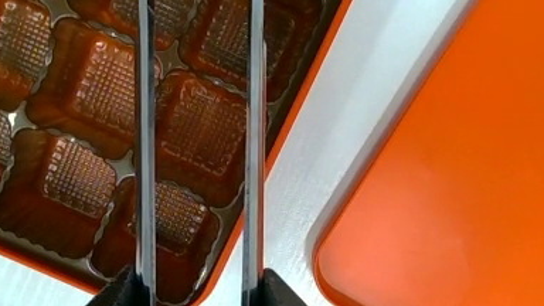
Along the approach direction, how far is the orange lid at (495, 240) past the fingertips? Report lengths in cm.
approx. 7.6 cm

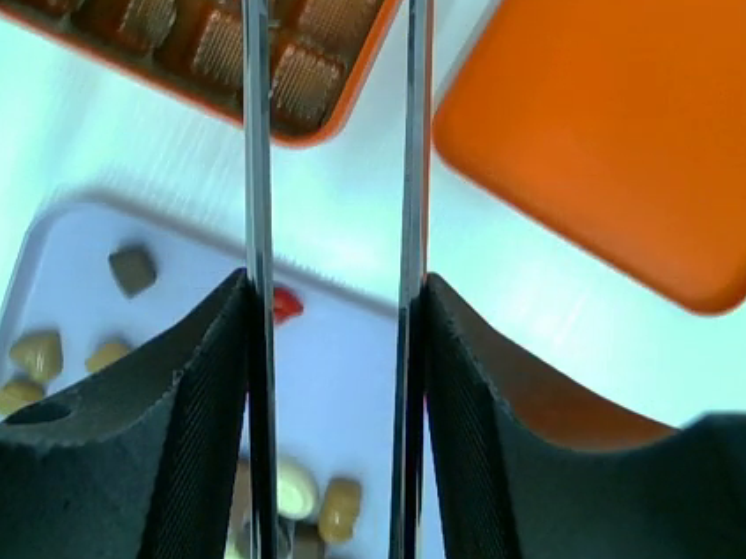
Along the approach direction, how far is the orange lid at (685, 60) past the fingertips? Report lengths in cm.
approx. 19.7 cm

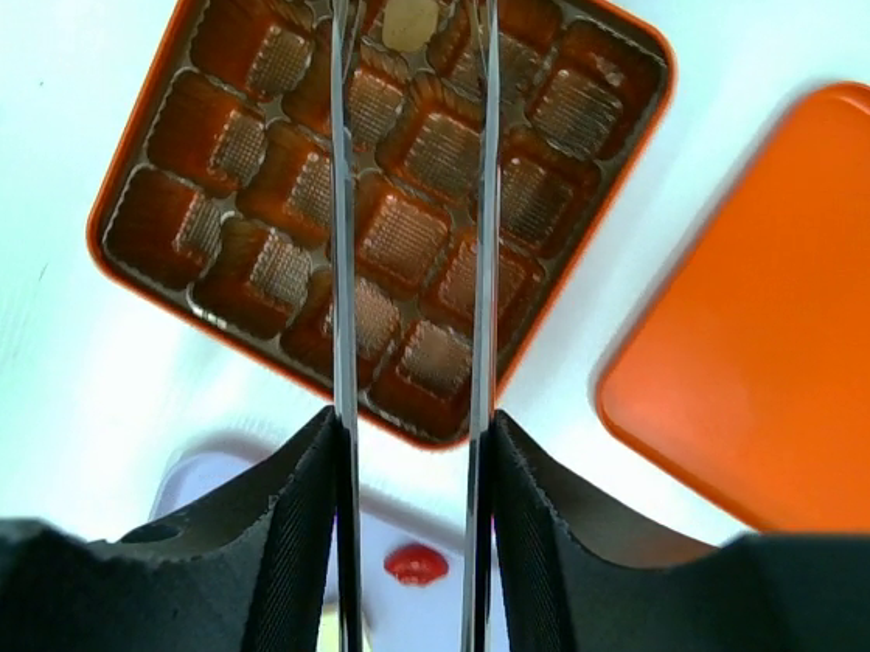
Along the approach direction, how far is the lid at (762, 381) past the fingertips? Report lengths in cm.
approx. 9.2 cm

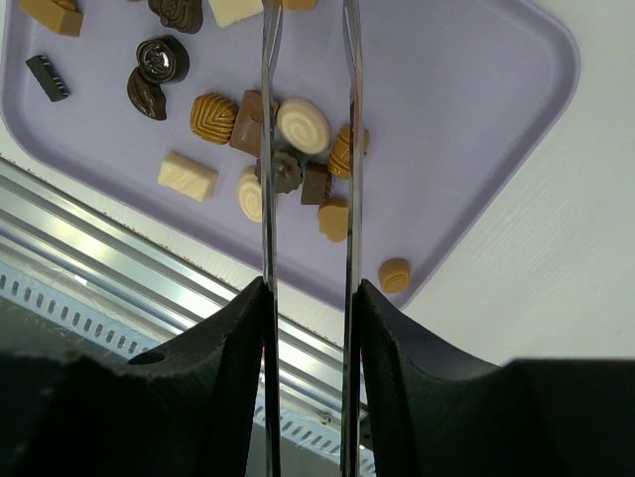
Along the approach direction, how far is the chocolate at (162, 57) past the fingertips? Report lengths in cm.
approx. 14.1 cm

